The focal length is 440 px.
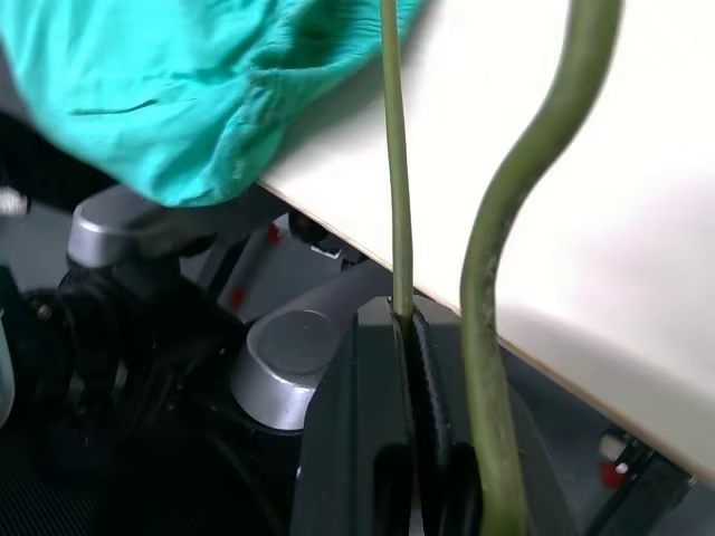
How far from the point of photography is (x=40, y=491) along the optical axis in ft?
0.78

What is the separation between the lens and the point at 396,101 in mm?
93

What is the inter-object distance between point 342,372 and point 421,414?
0.01m

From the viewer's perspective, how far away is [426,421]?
65 mm

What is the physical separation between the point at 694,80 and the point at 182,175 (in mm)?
194

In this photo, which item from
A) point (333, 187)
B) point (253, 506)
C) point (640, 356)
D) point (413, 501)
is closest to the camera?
point (413, 501)

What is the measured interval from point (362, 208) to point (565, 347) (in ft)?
0.28

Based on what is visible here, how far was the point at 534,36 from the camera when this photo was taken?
0.15 m

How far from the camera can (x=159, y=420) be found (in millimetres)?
290

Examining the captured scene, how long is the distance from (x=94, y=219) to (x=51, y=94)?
0.15m

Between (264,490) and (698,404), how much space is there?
0.781ft

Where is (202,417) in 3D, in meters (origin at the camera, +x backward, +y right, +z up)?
(-0.297, -0.103, -0.102)

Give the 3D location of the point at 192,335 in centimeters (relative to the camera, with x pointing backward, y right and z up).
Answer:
(-31.8, -11.7, -5.0)

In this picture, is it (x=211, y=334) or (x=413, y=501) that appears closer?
(x=413, y=501)

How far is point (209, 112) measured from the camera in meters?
0.18

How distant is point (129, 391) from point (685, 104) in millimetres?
318

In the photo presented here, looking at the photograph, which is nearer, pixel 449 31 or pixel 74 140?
pixel 449 31

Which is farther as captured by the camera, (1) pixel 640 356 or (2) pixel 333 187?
(2) pixel 333 187

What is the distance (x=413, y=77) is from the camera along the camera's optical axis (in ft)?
0.54

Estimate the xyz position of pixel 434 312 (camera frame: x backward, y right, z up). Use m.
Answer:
(-0.082, 0.015, -0.009)

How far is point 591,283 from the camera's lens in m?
0.14

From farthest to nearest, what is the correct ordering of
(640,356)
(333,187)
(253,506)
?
(253,506) > (333,187) > (640,356)

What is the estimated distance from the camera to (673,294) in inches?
5.00
